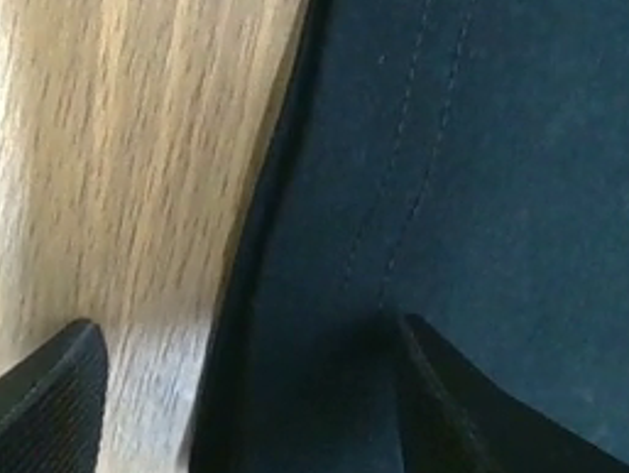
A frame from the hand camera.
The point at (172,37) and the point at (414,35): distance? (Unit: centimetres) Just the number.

3.4

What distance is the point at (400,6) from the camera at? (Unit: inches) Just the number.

5.3

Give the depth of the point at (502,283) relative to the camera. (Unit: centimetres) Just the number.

15.7

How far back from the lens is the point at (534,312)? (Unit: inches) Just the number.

6.3

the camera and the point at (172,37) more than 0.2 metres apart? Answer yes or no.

No

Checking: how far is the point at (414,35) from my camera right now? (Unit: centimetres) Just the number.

13.7

